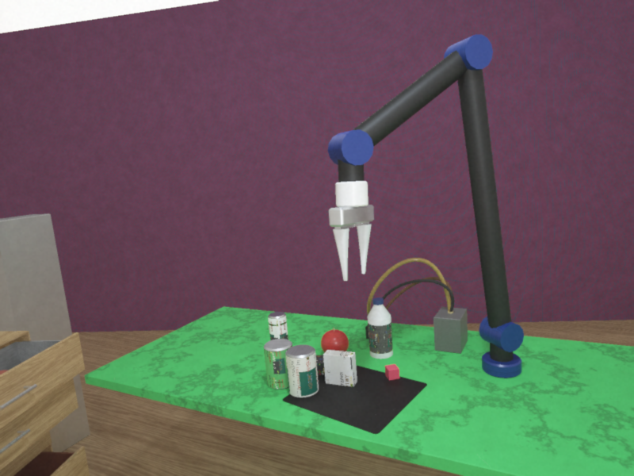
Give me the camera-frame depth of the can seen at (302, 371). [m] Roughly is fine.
1.08 m
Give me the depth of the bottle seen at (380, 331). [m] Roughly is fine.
1.26 m
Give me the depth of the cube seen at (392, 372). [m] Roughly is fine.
1.14 m
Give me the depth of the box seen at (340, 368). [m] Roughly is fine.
1.13 m
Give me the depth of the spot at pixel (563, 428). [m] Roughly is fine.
0.90 m
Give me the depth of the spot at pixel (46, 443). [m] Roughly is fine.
1.70 m
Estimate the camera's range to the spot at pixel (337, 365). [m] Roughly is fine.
1.13 m
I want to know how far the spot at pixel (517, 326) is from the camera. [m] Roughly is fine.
1.10 m
